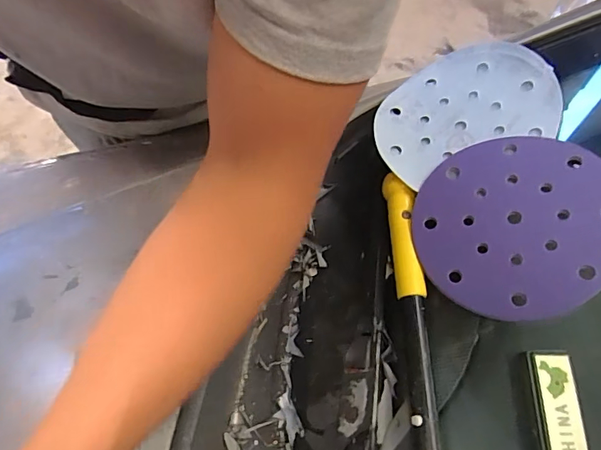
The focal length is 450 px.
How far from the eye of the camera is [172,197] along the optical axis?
0.416 metres

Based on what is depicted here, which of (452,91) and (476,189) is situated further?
(452,91)

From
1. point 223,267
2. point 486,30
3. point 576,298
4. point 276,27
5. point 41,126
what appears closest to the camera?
point 276,27

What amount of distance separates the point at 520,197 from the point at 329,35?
0.653ft

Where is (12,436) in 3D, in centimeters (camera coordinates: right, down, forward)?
(-21.0, 15.5, 33.2)

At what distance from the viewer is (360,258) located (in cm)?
40.7

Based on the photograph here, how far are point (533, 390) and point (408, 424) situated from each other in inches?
3.85

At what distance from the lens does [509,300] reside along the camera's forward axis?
313mm

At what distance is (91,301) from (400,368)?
0.840 ft

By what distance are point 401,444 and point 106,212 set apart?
316 millimetres

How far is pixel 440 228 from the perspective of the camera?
1.139ft

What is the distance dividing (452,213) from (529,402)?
0.154 meters

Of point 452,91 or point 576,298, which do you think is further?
point 452,91

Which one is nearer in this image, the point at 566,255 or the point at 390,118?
the point at 566,255

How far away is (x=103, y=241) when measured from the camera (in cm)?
40.3

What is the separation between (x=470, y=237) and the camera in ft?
1.099

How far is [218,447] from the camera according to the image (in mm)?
387

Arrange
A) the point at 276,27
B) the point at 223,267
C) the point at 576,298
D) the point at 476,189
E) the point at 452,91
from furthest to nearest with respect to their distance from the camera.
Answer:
the point at 452,91 → the point at 476,189 → the point at 576,298 → the point at 223,267 → the point at 276,27

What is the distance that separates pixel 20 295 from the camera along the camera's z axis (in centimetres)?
38.4

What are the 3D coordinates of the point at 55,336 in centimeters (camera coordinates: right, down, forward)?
(-19.5, 9.0, 36.6)

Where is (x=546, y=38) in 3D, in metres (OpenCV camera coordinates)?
(0.218, -0.164, 0.403)

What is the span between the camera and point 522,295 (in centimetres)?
31.0

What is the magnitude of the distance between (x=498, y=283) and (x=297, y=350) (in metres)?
0.180
